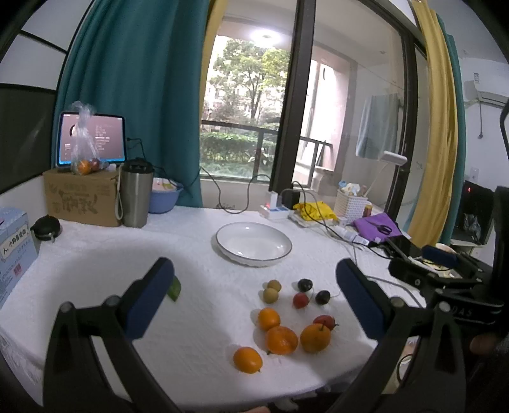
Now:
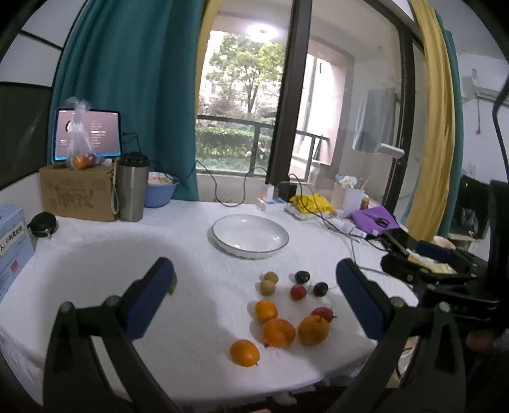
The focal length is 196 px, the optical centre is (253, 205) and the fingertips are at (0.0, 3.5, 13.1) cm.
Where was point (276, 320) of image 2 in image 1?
[279, 328]
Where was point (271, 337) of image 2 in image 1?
[273, 345]
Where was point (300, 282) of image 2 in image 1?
[303, 290]
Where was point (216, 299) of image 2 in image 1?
[220, 306]
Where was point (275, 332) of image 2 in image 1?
[278, 340]
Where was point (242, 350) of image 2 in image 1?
[245, 357]
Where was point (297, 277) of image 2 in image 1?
[300, 285]
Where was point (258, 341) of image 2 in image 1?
[261, 349]
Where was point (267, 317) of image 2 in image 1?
[269, 325]
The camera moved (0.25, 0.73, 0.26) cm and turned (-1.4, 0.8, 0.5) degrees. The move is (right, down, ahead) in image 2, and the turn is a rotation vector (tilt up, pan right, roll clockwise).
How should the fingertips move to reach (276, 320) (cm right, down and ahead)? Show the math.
Same point in image 1: (279, 328)
Lens distortion: too large to triangulate
Depth ≈ 21.9 cm
Right of the camera ≈ 2.9 cm
Down from the camera ≈ 14.7 cm
Offset = (right, down, depth) − fingertips = (2.9, 14.7, 21.9) − (0.0, 3.5, 13.1) = (2.9, 11.2, 8.8) cm
Between the fingers? no
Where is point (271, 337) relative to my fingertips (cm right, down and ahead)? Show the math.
Same point in image 1: (273, 345)
Lens distortion: too large to triangulate
Depth ≈ 19.9 cm
Right of the camera ≈ 2.1 cm
Down from the camera ≈ 16.2 cm
Offset = (right, down, depth) − fingertips = (2.1, 16.2, 19.9) − (0.0, 3.5, 13.1) = (2.1, 12.7, 6.8) cm
Between the fingers? no
